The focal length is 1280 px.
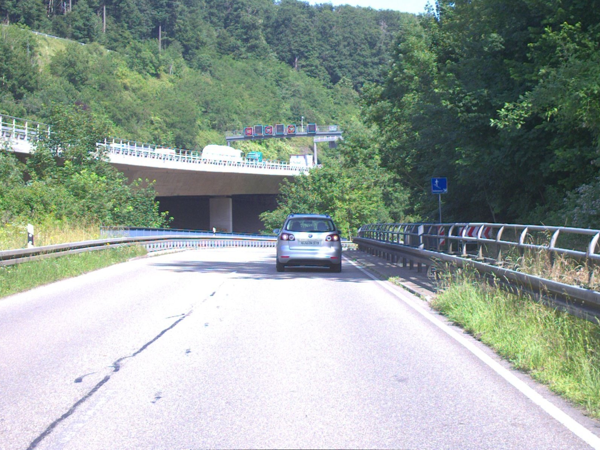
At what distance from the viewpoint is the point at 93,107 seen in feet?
196

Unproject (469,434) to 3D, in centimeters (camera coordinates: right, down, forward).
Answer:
(119, 147, 908)

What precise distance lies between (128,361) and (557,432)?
5323 mm

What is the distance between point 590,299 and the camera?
12.5m

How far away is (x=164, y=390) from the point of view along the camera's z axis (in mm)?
10961

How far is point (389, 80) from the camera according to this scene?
3082 inches

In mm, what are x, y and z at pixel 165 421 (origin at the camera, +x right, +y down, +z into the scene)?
(-985, 1428, 9403)

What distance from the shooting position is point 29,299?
22430 mm

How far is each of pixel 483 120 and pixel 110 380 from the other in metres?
25.0

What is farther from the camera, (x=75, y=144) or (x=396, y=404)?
(x=75, y=144)

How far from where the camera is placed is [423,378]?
39.2ft

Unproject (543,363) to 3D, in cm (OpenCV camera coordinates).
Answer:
(227, 128, 1197)

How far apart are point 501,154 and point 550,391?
25.4m

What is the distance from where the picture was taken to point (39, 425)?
30.2 feet

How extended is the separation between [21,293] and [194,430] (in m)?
15.3

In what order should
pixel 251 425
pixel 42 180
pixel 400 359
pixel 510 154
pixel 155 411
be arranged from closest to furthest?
pixel 251 425
pixel 155 411
pixel 400 359
pixel 510 154
pixel 42 180

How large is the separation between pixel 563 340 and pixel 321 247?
20679 millimetres

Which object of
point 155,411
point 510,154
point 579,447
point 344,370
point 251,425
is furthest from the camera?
point 510,154

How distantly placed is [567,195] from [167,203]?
134 ft

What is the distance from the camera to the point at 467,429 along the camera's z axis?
30.3ft

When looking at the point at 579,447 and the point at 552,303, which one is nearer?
the point at 579,447

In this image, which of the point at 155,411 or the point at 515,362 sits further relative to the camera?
the point at 515,362

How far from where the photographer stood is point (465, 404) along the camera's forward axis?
10.4 meters
